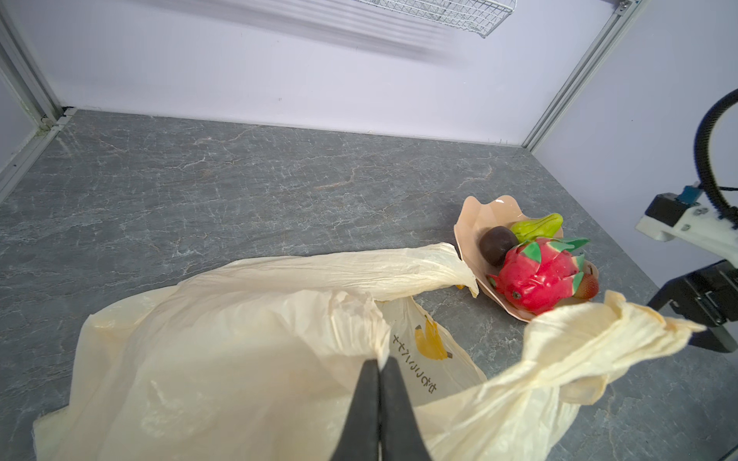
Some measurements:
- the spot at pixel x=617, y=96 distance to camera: 64.9 cm.
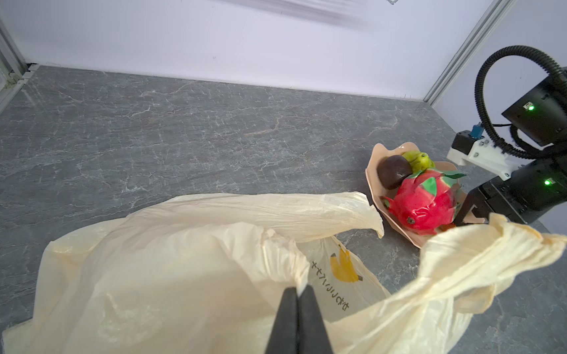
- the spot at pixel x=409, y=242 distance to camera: 40.9 cm.
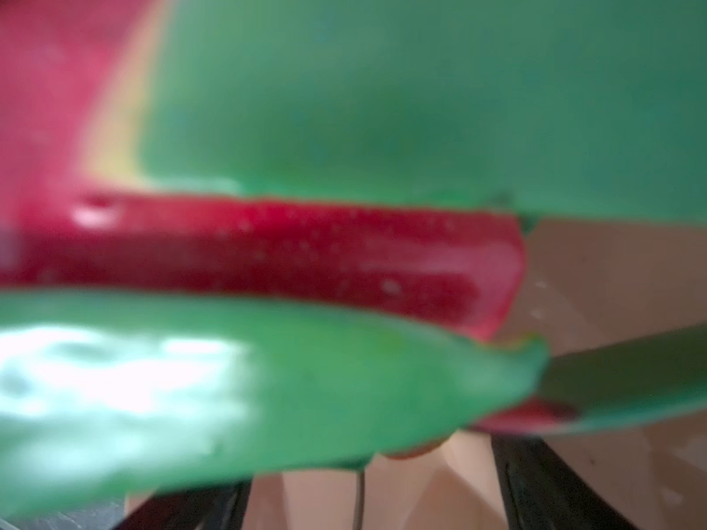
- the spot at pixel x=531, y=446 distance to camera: 7.4 cm.
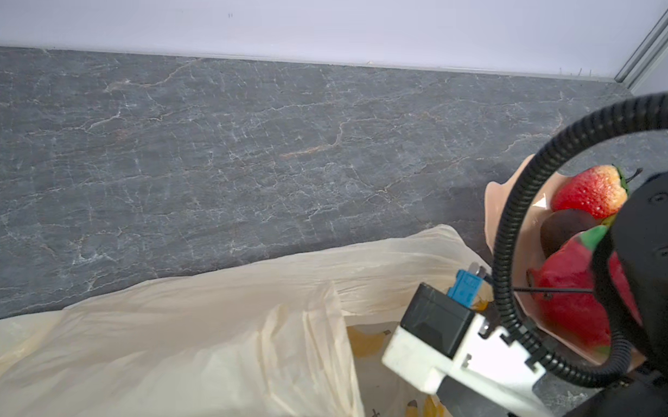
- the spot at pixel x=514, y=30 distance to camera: 65.4 cm.
